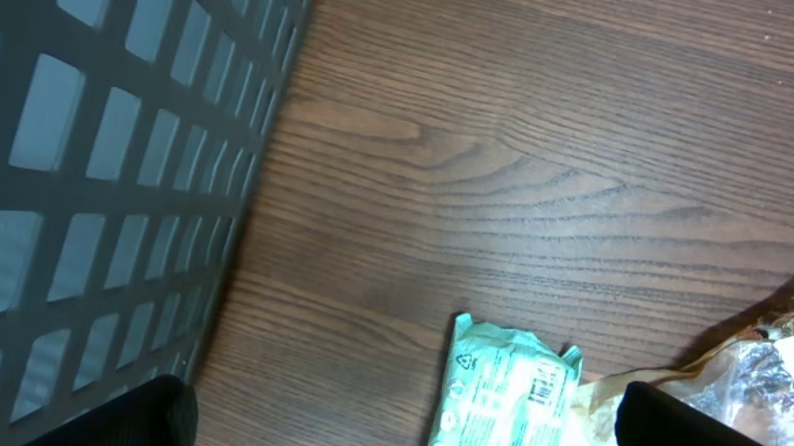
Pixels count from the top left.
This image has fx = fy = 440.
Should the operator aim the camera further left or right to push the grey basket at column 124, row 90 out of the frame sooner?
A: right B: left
A
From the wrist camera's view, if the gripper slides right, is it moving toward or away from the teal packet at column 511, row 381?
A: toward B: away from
A
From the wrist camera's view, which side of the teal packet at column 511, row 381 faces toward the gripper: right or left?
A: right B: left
B
